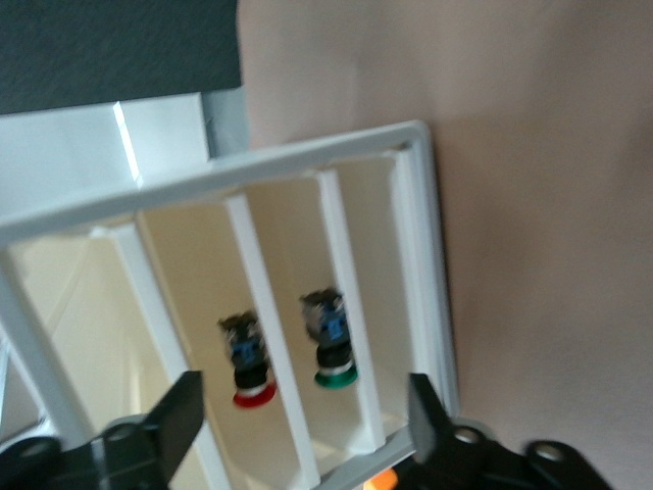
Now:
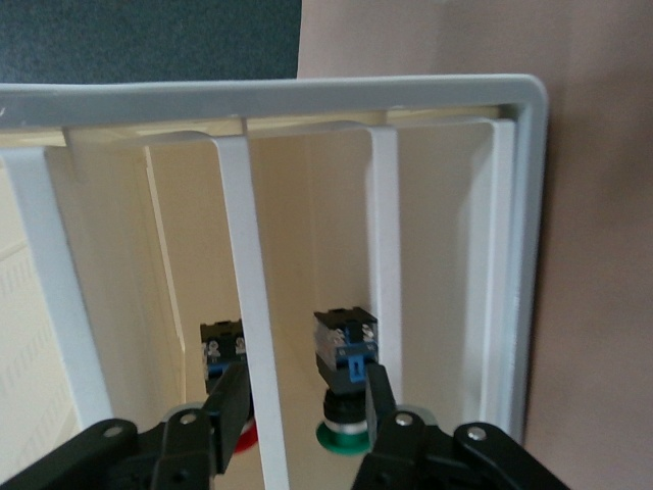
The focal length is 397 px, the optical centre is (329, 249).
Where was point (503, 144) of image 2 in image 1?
[405, 167]
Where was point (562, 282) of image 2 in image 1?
[457, 248]
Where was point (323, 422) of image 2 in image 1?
[319, 369]
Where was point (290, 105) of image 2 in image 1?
[268, 173]
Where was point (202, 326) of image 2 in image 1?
[220, 321]
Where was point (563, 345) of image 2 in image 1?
[465, 289]
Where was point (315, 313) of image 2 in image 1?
[300, 298]
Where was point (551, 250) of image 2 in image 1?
[448, 229]
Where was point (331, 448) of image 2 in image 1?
[327, 386]
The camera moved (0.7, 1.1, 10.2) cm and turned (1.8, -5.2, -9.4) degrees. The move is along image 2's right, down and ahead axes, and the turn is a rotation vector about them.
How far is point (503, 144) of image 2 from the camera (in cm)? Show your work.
Match in image 1: (405, 167)
Lens distortion: small
With the camera's turn undone = (405, 167) rotated by (-1.8, 5.2, 9.4) degrees = (454, 195)
Parallax in y = 195 - 144 = 51 px
Pixels from centre = 195 - 249 = -54 px
Depth = (focal length * move down - pixels from centre * move ahead) / parallax = (397 * 1.1 - (-54) * 10.2) / 51 = (436.7 - (-550.8)) / 51 = 987.5 / 51 = 19.4 cm
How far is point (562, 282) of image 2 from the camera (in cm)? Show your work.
Match in image 1: (457, 248)
Lens distortion: small
With the camera's turn undone = (457, 248) rotated by (-1.8, 5.2, 9.4) degrees = (495, 285)
Parallax in x = 495 - 562 = -67 px
Pixels from centre = 495 - 329 = 166 px
Depth = (focal length * move right - pixels from centre * move ahead) / parallax = (397 * 0.7 - 166 * 10.2) / (-67) = (277.9 - 1693.2) / (-67) = -1415.3 / (-67) = 21.1 cm
